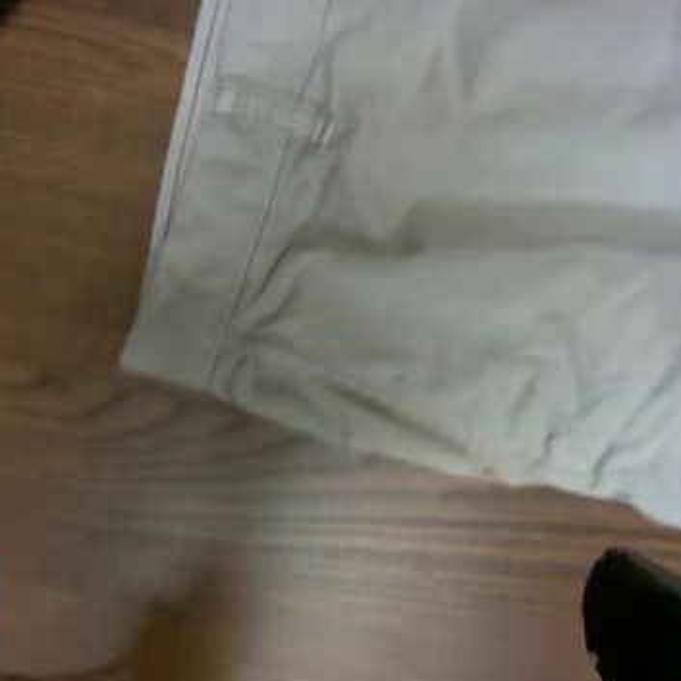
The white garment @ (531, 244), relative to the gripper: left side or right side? Right.
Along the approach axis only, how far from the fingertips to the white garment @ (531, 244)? 19.2 centimeters.
